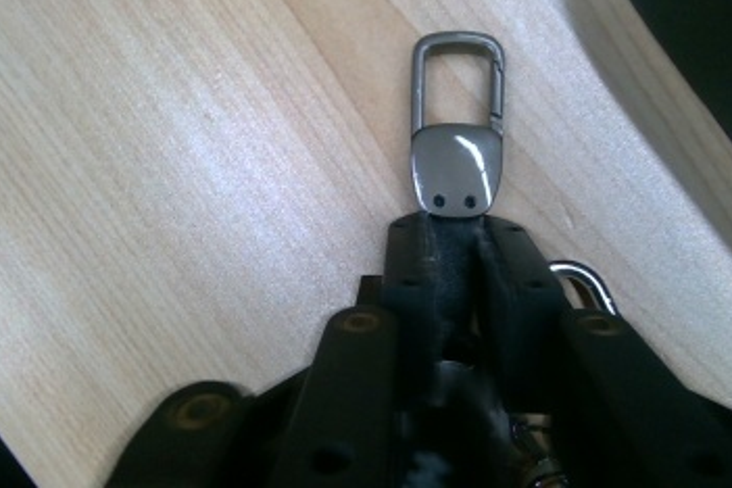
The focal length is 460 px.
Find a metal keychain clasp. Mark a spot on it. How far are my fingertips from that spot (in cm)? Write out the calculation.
Where the fingertips would meet: at (452, 264), depth ≈ 11.2 cm
Metal keychain clasp: at (455, 149), depth ≈ 8.7 cm
Ahead = object depth - fingertip depth = 8.7 - 11.2 = -2.5 cm
Right of the fingertips ≈ -0.1 cm
Down from the fingertips ≈ -2.3 cm
Distance = √(ahead² + right² + down²) = √((-2.5)² + (-0.1)² + (-2.3)²) = 3.4 cm
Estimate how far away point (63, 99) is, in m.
0.12
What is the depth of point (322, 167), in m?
0.11
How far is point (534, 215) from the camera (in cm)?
11.0
